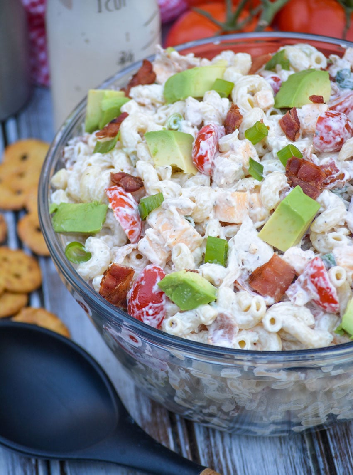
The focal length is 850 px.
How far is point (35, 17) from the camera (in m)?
0.524
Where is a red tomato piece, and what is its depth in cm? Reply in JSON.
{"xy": [148, 297], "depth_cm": 31.6}
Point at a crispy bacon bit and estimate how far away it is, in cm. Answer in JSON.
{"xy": [272, 278], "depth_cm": 31.4}
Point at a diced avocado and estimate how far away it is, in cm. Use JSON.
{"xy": [290, 220], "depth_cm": 32.0}
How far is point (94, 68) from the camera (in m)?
0.469
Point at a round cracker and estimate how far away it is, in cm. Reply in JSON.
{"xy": [42, 320], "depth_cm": 42.0}
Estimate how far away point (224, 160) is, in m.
0.336
